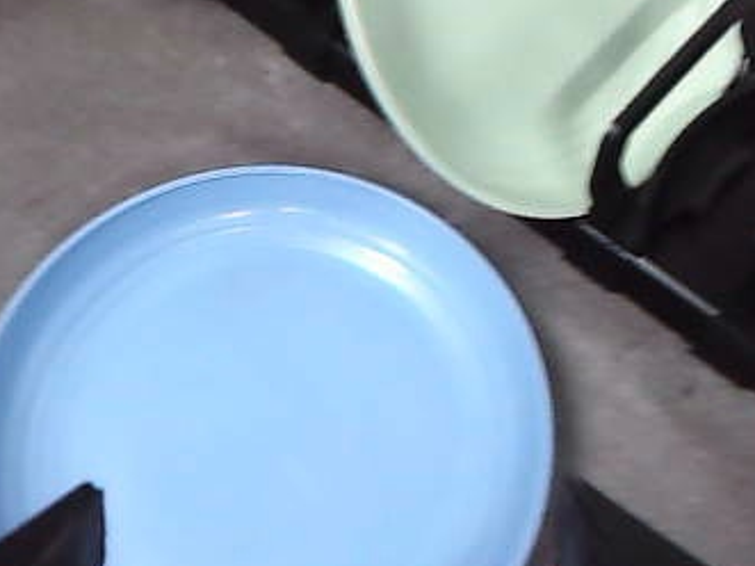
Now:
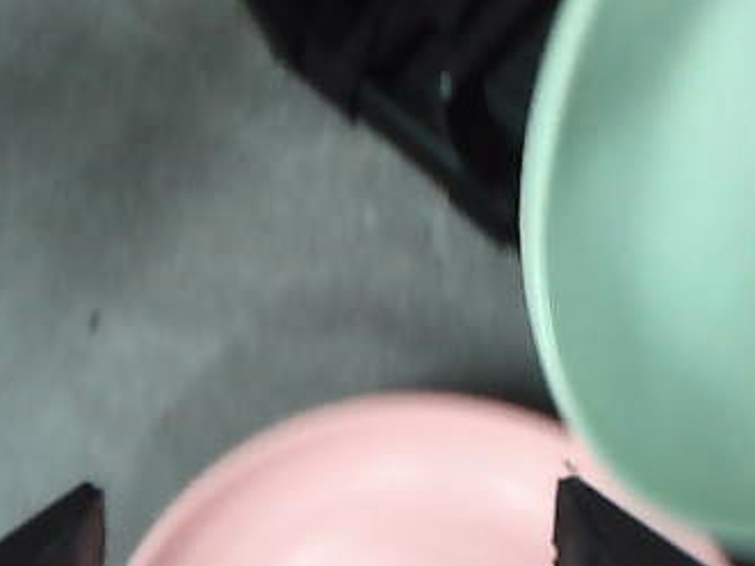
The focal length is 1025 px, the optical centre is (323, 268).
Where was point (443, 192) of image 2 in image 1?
[280, 45]
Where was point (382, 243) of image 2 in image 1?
[226, 78]
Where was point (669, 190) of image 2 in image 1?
out of view
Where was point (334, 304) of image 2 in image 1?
[186, 119]
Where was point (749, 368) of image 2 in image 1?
[492, 104]
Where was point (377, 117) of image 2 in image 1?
out of view
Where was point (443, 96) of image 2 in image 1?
out of view
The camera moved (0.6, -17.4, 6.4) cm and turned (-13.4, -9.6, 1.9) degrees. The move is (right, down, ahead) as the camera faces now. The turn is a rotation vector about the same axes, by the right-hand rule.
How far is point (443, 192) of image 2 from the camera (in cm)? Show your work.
Same point in image 1: (280, 45)
Lens distortion: small
With the camera's turn undone = (280, 45) rotated by (13.4, 9.6, -1.9) degrees = (445, -229)
Parallax in y = -229 − 192 = -421 px
Pixels from centre = -229 − 268 = -497 px
Depth = (focal length × move down − pixels from centre × move ahead) / parallax = (1025 × (-17.4) − (-497) × 6.4) / (-421) = (-17835 − (-3180.8)) / (-421) = -14654.2 / (-421) = 34.8 cm
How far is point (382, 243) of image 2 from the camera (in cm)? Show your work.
Same point in image 1: (226, 78)
Lens distortion: small
With the camera's turn undone = (226, 78) rotated by (13.4, 9.6, -1.9) degrees = (387, -185)
Parallax in y = -185 − 243 = -428 px
Pixels from centre = -185 − 268 = -453 px
Depth = (focal length × move down − pixels from centre × move ahead) / parallax = (1025 × (-17.4) − (-453) × 6.4) / (-428) = (-17835 − (-2899.2)) / (-428) = -14935.8 / (-428) = 34.9 cm
